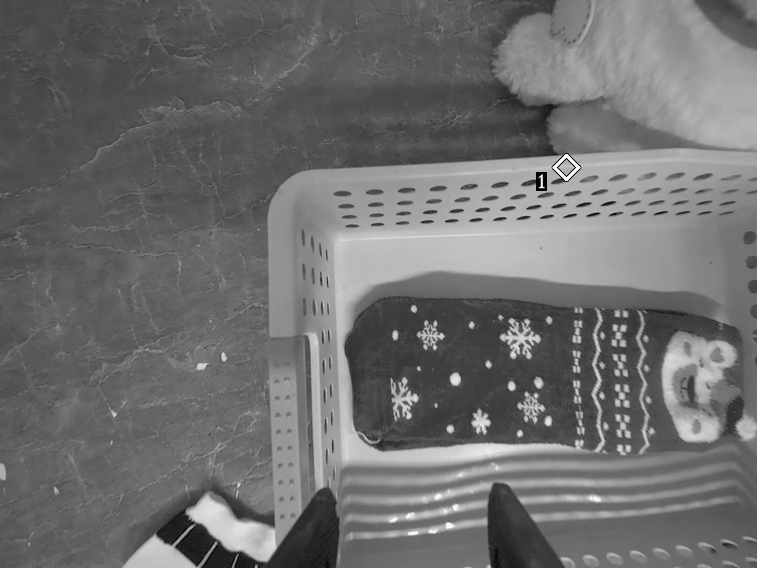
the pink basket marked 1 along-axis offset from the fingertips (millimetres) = 107
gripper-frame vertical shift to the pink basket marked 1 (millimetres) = up: 68
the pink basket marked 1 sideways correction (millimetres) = right: 69
